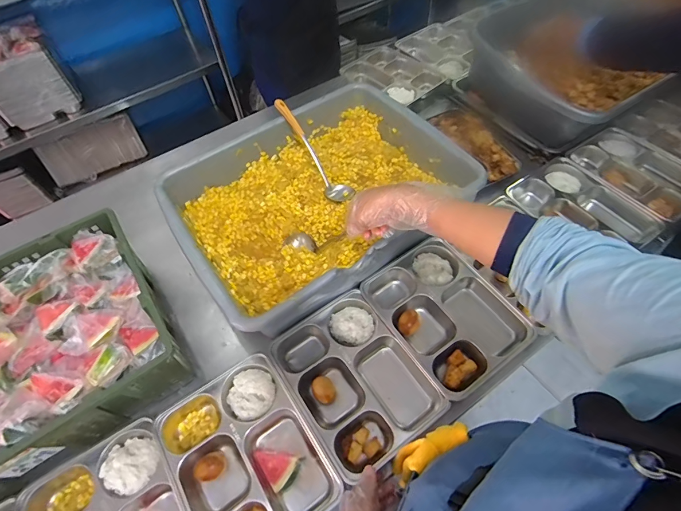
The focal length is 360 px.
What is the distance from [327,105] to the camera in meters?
0.92

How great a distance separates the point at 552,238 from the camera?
41.5 centimetres

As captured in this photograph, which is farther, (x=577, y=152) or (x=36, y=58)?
(x=36, y=58)

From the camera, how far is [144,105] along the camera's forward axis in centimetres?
209.6

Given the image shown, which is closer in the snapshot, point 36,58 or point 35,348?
point 35,348

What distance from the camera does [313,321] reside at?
2.296 ft

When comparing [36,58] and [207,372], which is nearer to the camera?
[207,372]

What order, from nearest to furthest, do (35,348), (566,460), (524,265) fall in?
1. (566,460)
2. (524,265)
3. (35,348)

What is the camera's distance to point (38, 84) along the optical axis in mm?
1412

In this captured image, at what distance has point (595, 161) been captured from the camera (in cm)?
101.1

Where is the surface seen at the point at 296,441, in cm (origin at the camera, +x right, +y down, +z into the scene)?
(-7.7, 32.4, 63.2)

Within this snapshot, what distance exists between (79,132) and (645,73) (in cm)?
221.0

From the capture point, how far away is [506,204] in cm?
85.4

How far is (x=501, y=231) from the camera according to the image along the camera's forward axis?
1.488 feet

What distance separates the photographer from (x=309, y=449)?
0.63 metres

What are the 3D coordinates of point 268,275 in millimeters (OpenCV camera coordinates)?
(-141, 40, 712)

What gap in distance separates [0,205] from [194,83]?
3.860 ft

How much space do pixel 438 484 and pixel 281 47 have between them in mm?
1423

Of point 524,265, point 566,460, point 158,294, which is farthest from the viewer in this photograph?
point 158,294

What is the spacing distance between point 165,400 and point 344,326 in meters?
0.36

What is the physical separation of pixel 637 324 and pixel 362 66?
3.778 ft

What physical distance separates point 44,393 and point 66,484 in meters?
0.16

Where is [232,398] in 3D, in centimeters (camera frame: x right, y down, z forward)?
(-19.3, 25.5, 64.8)
